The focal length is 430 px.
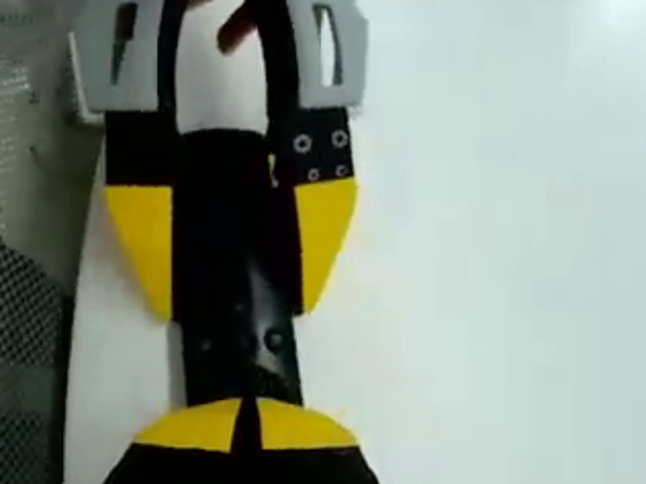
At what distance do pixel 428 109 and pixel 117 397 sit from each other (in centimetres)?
19.4

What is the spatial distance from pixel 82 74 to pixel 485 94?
0.213 meters

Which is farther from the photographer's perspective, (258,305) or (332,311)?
(332,311)

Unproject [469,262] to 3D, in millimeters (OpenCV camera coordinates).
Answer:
(65, 10, 184)

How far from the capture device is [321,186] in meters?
0.129

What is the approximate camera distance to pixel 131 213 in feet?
0.380

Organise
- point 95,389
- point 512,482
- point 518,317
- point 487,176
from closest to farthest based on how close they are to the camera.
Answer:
point 95,389, point 512,482, point 518,317, point 487,176

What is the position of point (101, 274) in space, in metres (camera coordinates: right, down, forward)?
(-0.081, 0.014, 0.145)

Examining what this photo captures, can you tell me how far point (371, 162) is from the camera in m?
0.192

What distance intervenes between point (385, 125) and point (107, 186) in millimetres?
136

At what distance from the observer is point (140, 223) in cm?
11.7

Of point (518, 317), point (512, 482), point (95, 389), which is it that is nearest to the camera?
point (95, 389)

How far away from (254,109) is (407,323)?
11.5cm

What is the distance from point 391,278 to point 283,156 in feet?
0.241

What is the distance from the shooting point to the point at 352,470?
0.074m

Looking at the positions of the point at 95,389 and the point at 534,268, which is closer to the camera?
the point at 95,389

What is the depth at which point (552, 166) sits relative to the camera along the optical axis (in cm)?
22.2

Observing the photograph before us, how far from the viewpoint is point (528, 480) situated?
153 mm

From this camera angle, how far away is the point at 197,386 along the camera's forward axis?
0.131m

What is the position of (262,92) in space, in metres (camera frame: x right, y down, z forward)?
(-0.027, -0.070, 0.194)

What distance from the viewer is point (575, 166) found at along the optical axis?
0.227 m

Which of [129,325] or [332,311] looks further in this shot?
[332,311]

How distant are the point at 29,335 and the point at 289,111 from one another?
129 millimetres
